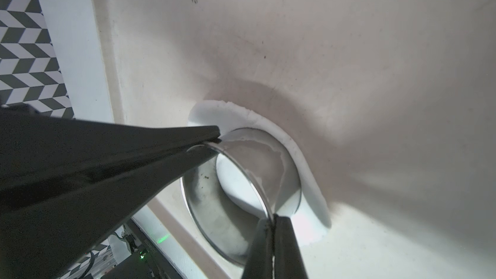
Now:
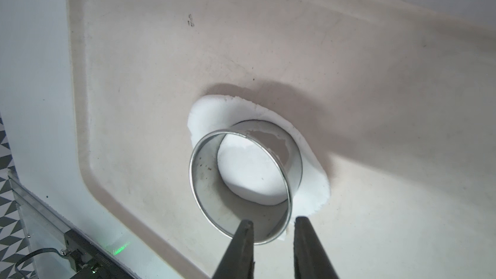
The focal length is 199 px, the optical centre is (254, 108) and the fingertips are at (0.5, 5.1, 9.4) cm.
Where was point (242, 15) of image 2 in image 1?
out of view
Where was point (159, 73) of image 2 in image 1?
[172, 62]
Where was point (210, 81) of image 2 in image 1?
[219, 66]
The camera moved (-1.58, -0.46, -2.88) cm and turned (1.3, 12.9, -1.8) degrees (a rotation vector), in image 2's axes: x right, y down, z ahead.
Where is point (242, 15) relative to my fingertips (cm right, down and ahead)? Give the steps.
Same point in image 1: out of view, so can't triangulate
Depth ≈ 12.2 cm
Right of the camera ≈ -0.7 cm
Down from the camera ≈ -5.4 cm
Offset = (right, down, depth) − fingertips = (-0.7, -5.4, 12.2) − (0.5, 5.1, 9.4) = (-1.2, -10.5, 2.8) cm
Is that point where the fingertips would close? no
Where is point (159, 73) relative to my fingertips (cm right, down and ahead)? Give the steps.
Same point in image 1: (172, 62)
Lens distortion: small
Corrected for the turn = (172, 62) rotated by (-1.3, -12.9, 1.8) degrees = (116, 57)
Shift in x = 116 − 159 = -43 px
Pixels from centre = 116 − 254 = -138 px
Depth = (focal length × move right − pixels from centre × move ahead) ÷ shift = (199 × (-1.58) − (-138) × (-2.88)) ÷ (-43) = (-314.42 − 397.44) ÷ (-43) = -711.86 ÷ (-43) = 16.6 cm
Right of the camera = (x − centre x) × depth ÷ focal length = (159 − 254) × 16.6 ÷ 199 = -7.9 cm
Down from the camera = (y − centre y) × depth ÷ focal length = (73 − 108) × 16.6 ÷ 199 = -2.9 cm
Offset = (right, down, depth) − fingertips = (-7.9, -2.9, 16.6) − (0.5, 5.1, 9.4) = (-8.4, -8.0, 7.2) cm
Is that point where the fingertips would close? no
